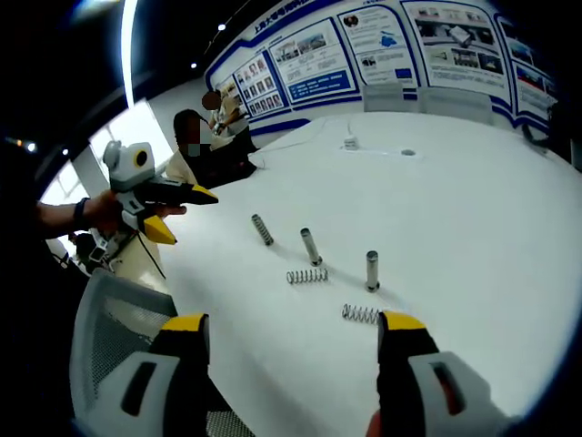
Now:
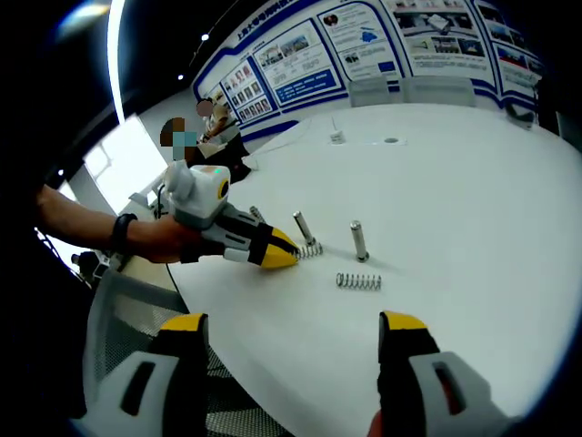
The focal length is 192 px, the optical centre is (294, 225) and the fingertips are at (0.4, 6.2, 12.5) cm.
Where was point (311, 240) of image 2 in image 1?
[317, 260]
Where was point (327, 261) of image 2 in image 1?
[333, 287]
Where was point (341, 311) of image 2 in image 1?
[344, 346]
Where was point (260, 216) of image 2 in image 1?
[263, 225]
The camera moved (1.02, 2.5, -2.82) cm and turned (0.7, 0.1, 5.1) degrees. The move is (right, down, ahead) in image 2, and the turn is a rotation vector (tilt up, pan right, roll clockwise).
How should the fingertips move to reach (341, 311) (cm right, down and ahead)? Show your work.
Same point in image 1: (344, 346)
Lens distortion: too large to triangulate
Estimated depth ≈ 18.7 cm
Right of the camera ≈ 5.0 cm
Down from the camera ≈ 9.3 cm
Offset = (right, down, depth) − fingertips = (5.0, 9.3, 18.7) − (0.4, 6.2, 12.5) = (4.6, 3.1, 6.2) cm
If I closed now, would that point be between the fingertips? no
